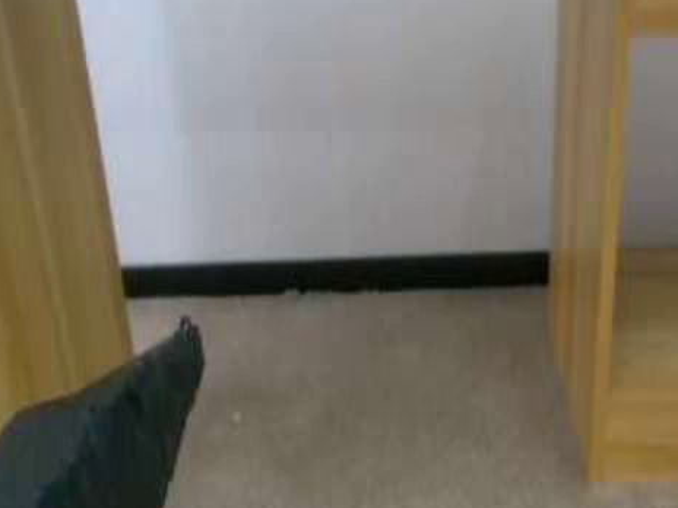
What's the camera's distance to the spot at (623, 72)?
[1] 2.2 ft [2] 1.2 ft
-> 1
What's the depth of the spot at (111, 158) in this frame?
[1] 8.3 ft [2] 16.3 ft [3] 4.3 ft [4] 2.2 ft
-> 3
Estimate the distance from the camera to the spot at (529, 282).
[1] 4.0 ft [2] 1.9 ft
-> 1
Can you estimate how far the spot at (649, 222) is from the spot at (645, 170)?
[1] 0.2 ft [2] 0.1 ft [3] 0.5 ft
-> 1
